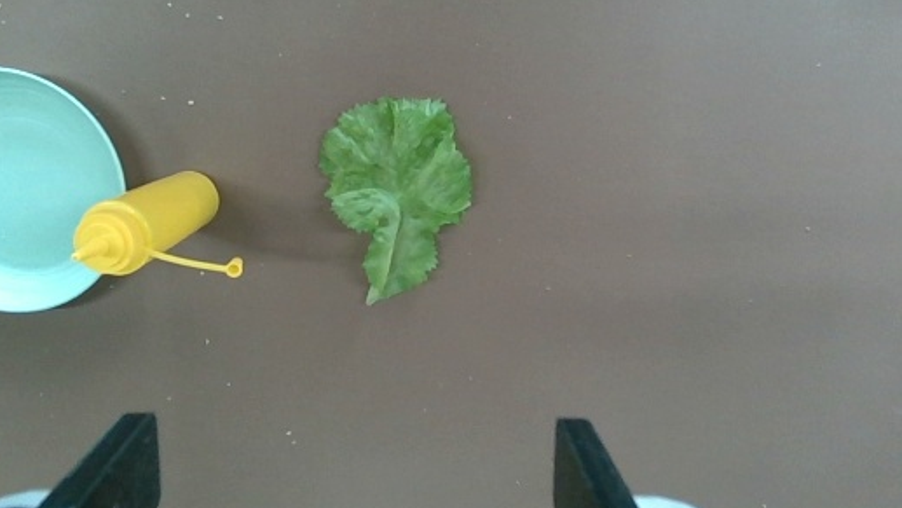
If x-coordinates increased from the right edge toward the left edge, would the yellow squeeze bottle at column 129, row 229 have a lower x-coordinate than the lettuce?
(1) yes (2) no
(2) no
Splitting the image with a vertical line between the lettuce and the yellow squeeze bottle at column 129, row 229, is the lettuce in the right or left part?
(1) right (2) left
(1) right
